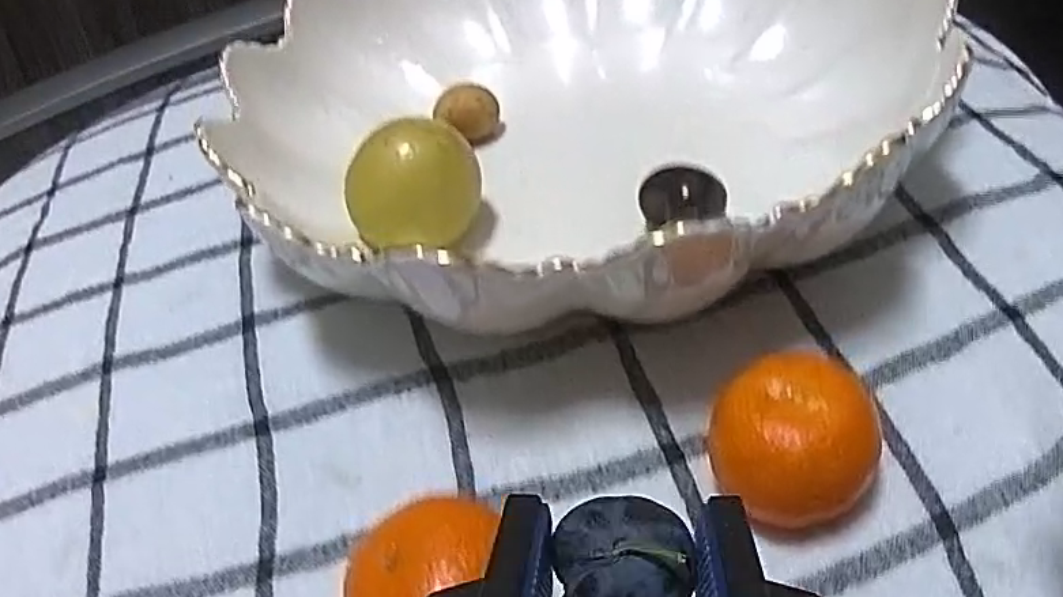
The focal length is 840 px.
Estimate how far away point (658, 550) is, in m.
0.115
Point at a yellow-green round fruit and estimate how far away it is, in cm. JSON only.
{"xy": [415, 173], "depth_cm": 26.6}
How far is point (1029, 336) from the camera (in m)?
0.243
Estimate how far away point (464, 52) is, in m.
0.384
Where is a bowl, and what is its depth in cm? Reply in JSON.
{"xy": [643, 37], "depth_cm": 39.0}
